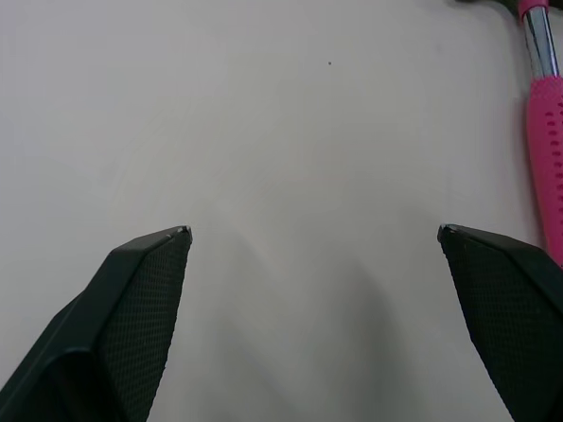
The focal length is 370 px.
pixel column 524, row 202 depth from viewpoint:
0.136 meters
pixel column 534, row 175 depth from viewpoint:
0.141 meters
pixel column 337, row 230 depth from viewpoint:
0.135 meters
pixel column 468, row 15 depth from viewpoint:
0.178 meters
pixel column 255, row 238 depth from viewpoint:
0.137 meters
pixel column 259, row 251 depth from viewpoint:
0.135 meters
